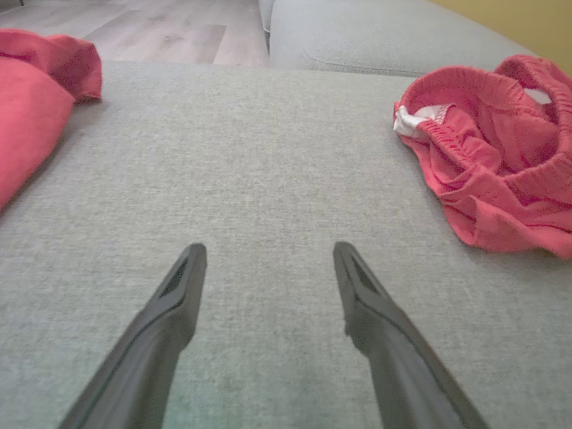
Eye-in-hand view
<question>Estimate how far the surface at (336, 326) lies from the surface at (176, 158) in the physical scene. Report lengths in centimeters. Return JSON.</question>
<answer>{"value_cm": 13.5}</answer>
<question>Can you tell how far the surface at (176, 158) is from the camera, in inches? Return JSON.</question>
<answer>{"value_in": 7.7}</answer>
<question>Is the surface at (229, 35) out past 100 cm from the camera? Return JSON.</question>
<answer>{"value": true}</answer>
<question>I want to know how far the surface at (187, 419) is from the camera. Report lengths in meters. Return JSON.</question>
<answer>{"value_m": 0.101}</answer>
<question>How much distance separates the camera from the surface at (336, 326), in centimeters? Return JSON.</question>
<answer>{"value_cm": 12.8}</answer>
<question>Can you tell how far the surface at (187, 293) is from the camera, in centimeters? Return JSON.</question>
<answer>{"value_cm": 8.3}</answer>
